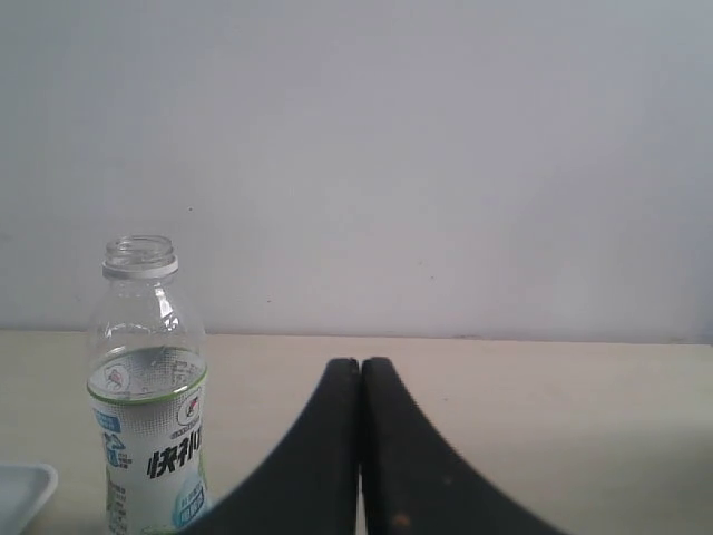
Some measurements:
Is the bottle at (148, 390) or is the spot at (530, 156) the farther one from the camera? spot at (530, 156)
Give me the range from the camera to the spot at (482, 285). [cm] 71.4
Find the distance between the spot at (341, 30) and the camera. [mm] 592
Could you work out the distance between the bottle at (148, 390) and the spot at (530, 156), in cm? 50.6
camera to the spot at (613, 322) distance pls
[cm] 73.8
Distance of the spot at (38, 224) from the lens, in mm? 672
